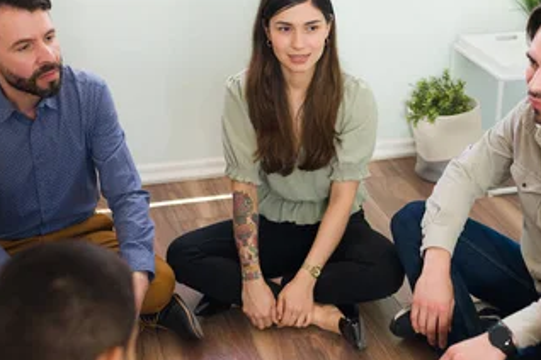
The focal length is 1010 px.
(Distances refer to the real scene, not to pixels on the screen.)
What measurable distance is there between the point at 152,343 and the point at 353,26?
1.47m

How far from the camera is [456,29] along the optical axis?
3.74 metres

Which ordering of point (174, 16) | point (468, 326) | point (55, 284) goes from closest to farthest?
point (55, 284) < point (468, 326) < point (174, 16)

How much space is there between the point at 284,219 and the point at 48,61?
30.2 inches

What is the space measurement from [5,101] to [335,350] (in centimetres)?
106

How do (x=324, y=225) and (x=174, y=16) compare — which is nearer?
(x=324, y=225)

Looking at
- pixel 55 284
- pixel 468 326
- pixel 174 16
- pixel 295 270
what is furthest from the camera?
pixel 174 16

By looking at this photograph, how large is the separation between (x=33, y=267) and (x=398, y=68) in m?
2.60

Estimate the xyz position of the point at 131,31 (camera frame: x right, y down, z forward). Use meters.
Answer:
(-0.47, -0.50, 3.48)

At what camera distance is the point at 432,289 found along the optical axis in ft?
8.12

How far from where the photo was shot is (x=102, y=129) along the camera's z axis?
2692 mm

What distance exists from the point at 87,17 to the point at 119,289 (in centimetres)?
224

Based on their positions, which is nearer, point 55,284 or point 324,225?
point 55,284

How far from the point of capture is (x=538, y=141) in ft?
7.94

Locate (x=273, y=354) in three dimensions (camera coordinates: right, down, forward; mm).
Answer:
(7, 461, 2663)

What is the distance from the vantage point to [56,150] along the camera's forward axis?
267cm

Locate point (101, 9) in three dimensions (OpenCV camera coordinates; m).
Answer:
(-0.56, -0.57, 3.44)

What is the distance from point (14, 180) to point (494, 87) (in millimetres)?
1948

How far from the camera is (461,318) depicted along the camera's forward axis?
246 cm

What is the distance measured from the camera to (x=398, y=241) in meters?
2.70

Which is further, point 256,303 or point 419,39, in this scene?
point 419,39

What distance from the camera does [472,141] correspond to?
356 cm

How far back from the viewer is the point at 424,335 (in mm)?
2627
